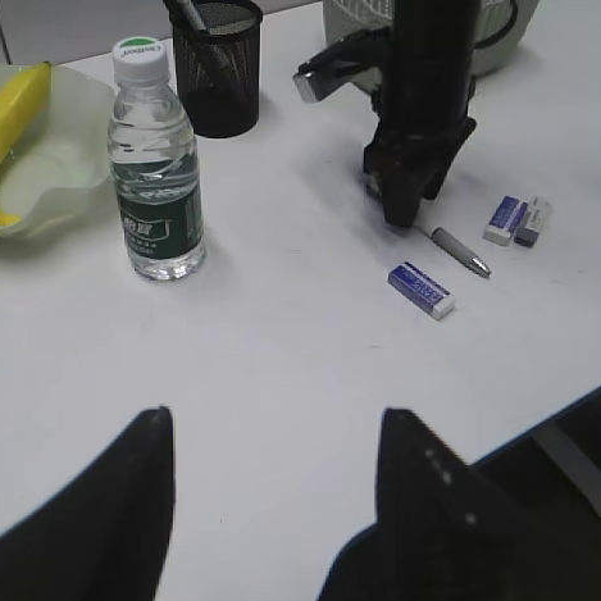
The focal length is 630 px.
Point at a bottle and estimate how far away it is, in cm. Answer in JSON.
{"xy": [153, 150], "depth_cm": 39.5}
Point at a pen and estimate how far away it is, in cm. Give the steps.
Pixel: (437, 236)
Endpoints: (433, 230), (488, 275)
Size in pixels = sqrt((488 - 433)^2 + (275 - 230)^2) = 71 px
True size: about 5.6 cm
Depth = focal length * true size / size in pixels = 630 * 5.6 / 71 = 49.7 cm
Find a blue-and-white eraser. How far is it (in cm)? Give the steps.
Pixel: (406, 278)
Endpoints: (395, 269), (449, 311)
Size in pixels = sqrt((449 - 395)^2 + (311 - 269)^2) = 68 px
True size: about 5.0 cm
Depth = focal length * true size / size in pixels = 630 * 5.0 / 68 = 46.3 cm
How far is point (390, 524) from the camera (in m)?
0.11
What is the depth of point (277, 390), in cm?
41.4
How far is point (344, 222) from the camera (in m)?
0.52
